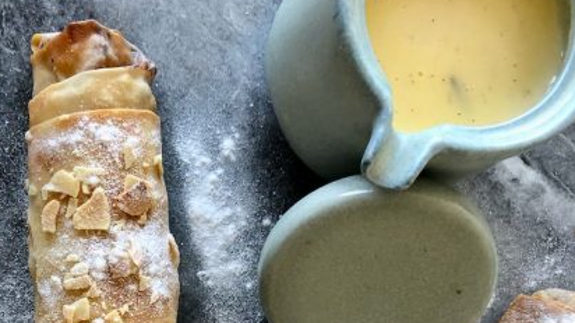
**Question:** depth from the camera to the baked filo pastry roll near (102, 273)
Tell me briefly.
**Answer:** Roughly 41.3 cm from the viewpoint.

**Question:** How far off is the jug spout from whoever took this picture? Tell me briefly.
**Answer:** Roughly 37.9 cm from the viewpoint.

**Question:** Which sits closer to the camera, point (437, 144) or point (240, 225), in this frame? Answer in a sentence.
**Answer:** Point (437, 144) is nearer the lens.

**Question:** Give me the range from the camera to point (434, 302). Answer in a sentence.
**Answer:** It's roughly 40.8 cm from the lens.

